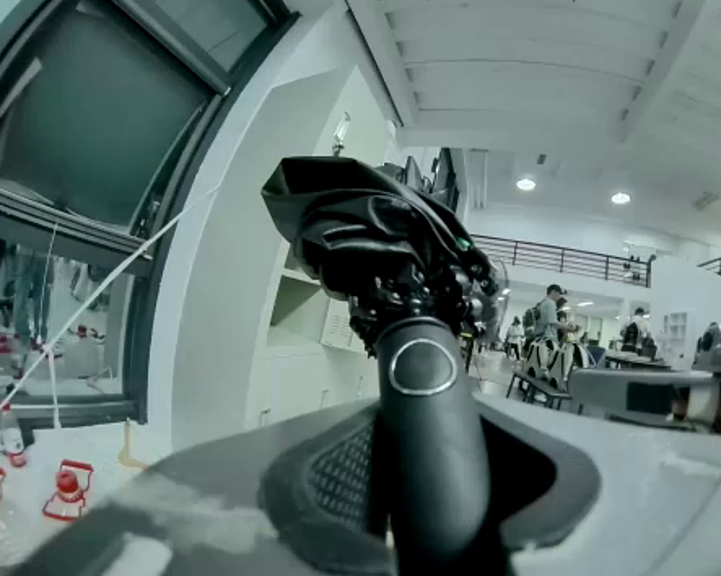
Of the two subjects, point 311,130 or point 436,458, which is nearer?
point 436,458

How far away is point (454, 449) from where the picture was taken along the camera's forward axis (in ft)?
0.23

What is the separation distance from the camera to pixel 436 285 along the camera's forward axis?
10.4cm

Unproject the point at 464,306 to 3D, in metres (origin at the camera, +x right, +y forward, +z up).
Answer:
(0.045, 0.101, -0.009)

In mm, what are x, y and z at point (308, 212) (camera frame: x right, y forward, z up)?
(-25, 112, 35)

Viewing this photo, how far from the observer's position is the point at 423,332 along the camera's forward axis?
0.09 meters

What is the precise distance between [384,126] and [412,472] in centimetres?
115.2

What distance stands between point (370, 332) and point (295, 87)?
919 millimetres

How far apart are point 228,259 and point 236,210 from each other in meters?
0.14

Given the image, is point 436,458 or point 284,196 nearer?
point 436,458

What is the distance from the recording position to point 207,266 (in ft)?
2.19

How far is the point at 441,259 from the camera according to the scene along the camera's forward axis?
0.338ft

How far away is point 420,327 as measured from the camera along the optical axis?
0.09m

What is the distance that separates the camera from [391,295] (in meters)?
0.10

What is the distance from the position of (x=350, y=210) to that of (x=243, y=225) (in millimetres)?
629

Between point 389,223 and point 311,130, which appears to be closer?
point 389,223

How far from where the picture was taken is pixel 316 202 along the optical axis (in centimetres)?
10.9

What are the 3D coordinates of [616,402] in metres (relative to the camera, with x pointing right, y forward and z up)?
(0.146, 0.091, -0.075)

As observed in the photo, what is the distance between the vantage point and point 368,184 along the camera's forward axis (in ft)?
0.34

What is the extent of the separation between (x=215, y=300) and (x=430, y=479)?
69.8 centimetres

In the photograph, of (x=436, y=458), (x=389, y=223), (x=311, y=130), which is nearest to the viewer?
(x=436, y=458)

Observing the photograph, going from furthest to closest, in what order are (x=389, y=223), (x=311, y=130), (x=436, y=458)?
(x=311, y=130) > (x=389, y=223) > (x=436, y=458)

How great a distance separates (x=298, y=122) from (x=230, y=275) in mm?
465
